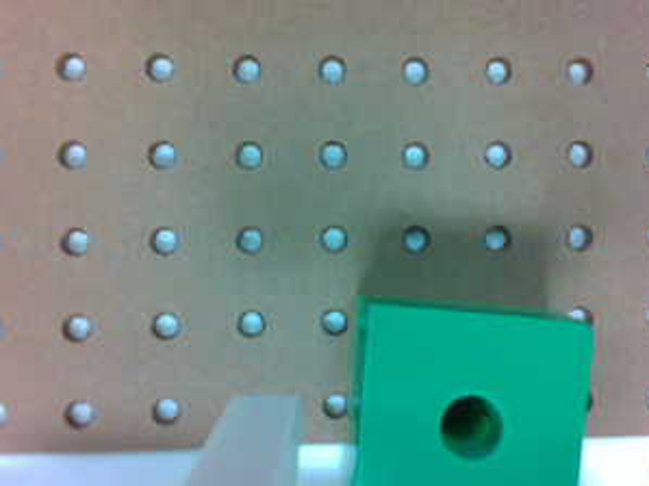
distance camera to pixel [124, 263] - 175 mm
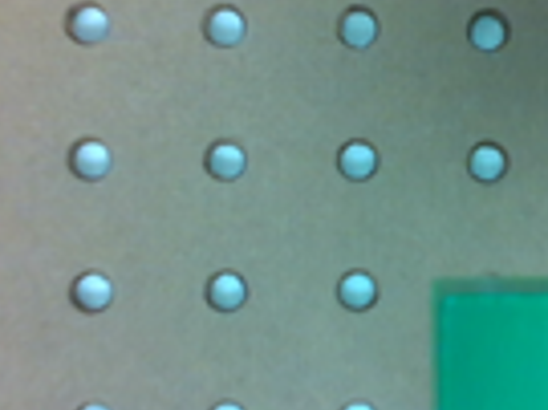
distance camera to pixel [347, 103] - 230 mm
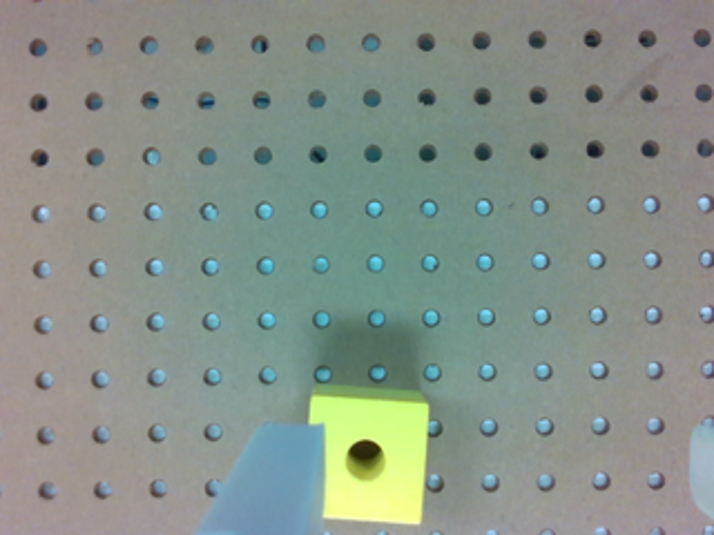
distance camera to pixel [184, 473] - 311 mm
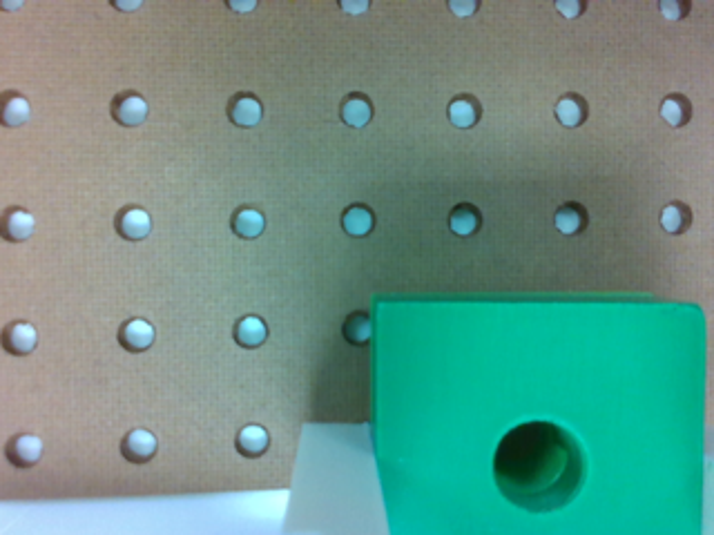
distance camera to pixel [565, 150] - 157 mm
